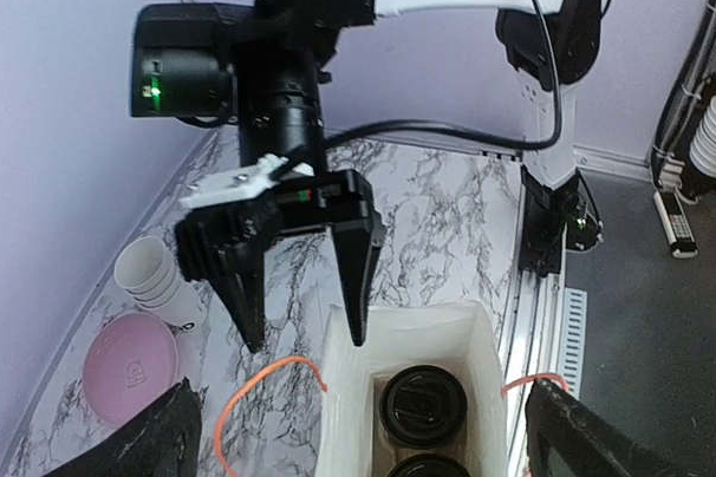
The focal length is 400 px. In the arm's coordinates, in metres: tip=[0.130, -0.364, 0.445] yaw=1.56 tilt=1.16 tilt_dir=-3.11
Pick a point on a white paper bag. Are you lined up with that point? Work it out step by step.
White paper bag: pixel (449, 335)
Where the gripper would land, going straight down: (401, 475)
Offset right in the image ~ 0.054 m
Offset up in the image ~ 0.113 m
Image right, in the arm's axes = (cos(yaw), sin(yaw)) = (cos(1.56), sin(1.56)) = (0.011, 1.000)
Image up, in the arm's axes = (-sin(yaw), cos(yaw)) = (-1.000, 0.011)
Move = offset right * image right + offset up * image up = 0.054 * (0.011, 1.000) + 0.113 * (-1.000, 0.011) = (-0.112, 0.055) m
Target = tip + move = (0.130, -0.364) + (-0.112, 0.055) = (0.018, -0.309) m
Length of the move = sqrt((-0.112)**2 + 0.055**2) = 0.125 m
Lined up (within 0.02 m)? 0.125 >= 0.02, so no
